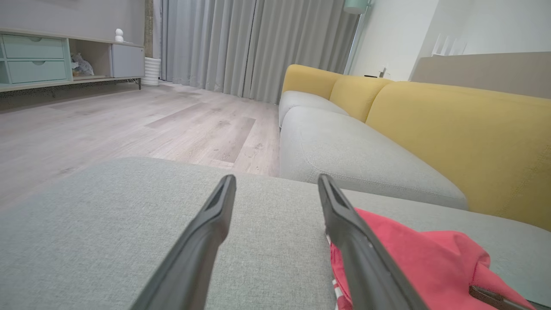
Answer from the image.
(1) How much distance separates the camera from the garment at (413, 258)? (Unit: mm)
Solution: about 214 mm
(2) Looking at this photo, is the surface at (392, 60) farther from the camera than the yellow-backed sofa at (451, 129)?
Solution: yep
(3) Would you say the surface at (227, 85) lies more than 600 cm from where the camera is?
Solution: nope
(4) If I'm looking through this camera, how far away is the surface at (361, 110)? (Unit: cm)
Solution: about 165 cm
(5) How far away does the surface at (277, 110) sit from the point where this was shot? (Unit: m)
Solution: about 3.04 m
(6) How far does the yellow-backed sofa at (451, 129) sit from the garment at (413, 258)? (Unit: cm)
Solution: about 85 cm
